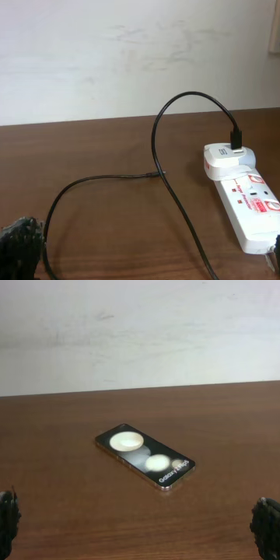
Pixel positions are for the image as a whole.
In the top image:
With respect to the gripper, is the charger at 224,162 located on the left or on the right?
Right.

How far to go forward till I'm level with the charger at 224,162 (inches)?
9.3in.

